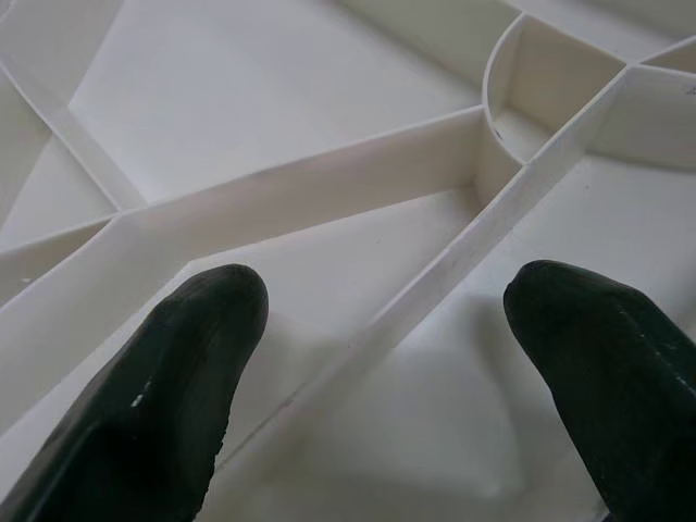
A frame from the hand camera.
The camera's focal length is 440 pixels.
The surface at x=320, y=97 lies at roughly 6 inches from the camera.
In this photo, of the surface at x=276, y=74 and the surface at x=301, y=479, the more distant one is the surface at x=276, y=74.
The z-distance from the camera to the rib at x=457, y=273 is 5 inches.
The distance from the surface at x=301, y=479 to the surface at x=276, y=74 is 5 inches.
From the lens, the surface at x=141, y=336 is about 3 inches away.
